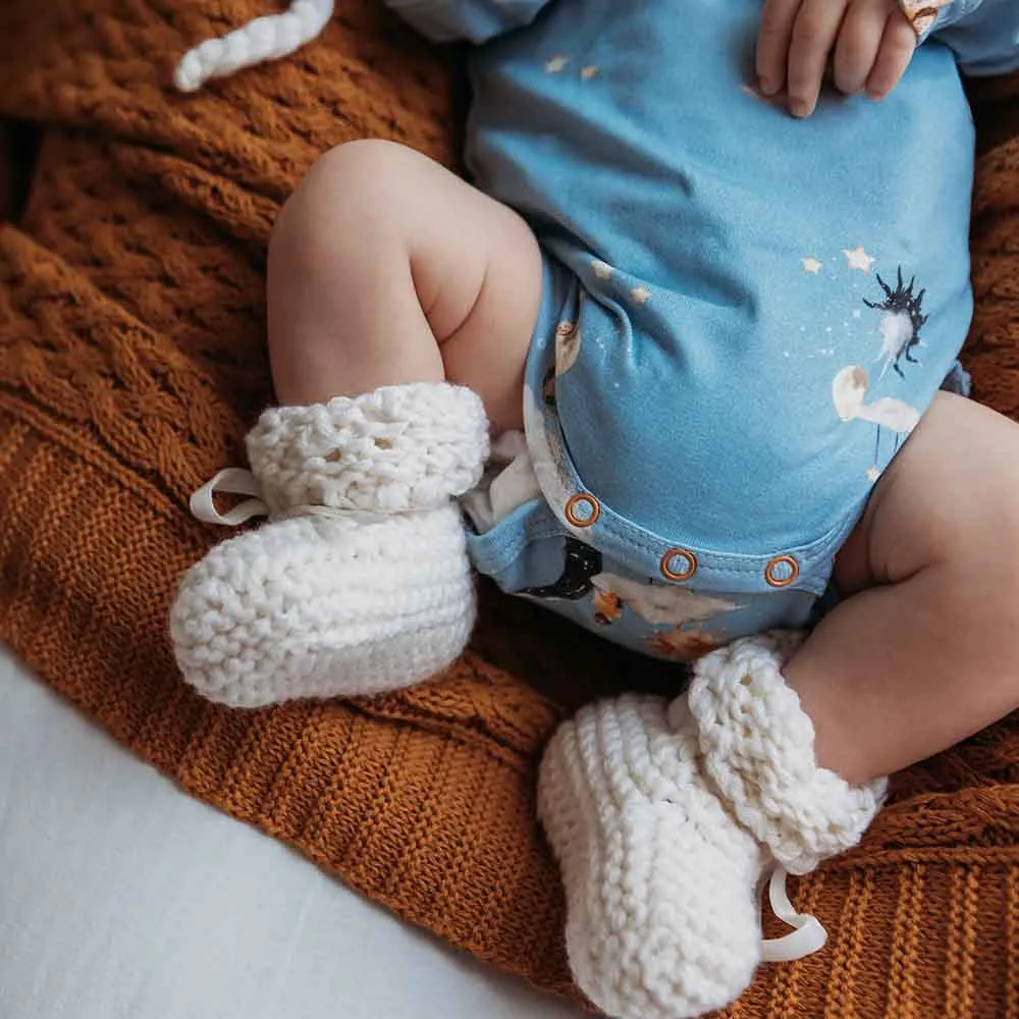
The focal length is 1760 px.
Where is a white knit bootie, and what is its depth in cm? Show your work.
Position in the image: (338, 551)
Endpoints: (225, 701), (464, 389)
Size in the image = sqrt((464 - 225)^2 + (701 - 389)^2) = 393 px
Physical size: about 11.3 cm
Distance = focal length * physical size / size in the image = 1760 * 11.3 / 393 = 50.6 cm
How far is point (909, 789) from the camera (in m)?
0.546
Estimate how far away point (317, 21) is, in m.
0.559
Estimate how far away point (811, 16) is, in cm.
53.0
